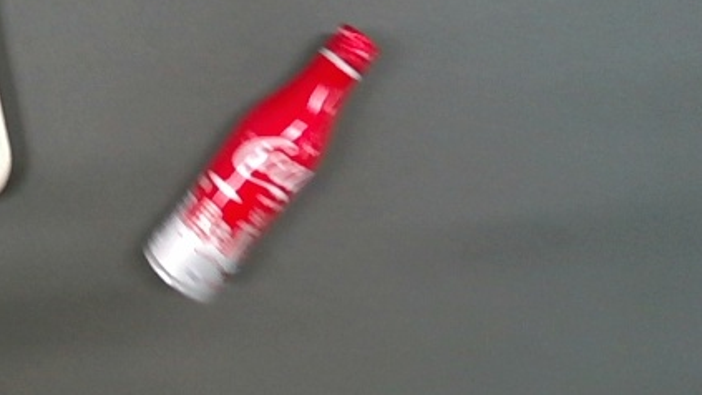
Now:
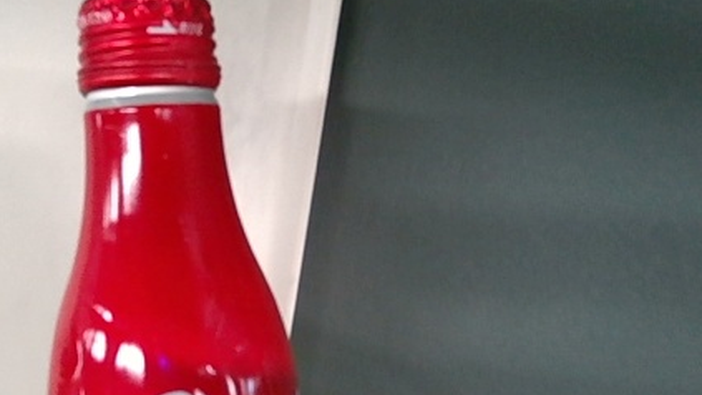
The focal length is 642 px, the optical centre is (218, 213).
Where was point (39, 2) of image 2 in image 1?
out of view
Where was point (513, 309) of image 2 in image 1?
out of view
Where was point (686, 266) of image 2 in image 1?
out of view
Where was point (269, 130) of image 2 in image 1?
out of view
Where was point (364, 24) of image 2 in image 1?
out of view
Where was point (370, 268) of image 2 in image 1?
out of view
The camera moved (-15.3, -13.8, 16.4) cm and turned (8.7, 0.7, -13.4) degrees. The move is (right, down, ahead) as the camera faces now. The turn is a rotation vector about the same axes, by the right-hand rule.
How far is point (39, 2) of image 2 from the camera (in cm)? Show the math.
In image 1: out of view, so can't triangulate
Depth by eye ≈ 23.4 cm
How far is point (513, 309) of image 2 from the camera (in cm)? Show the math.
In image 1: out of view, so can't triangulate
Depth by eye ≈ 24.2 cm
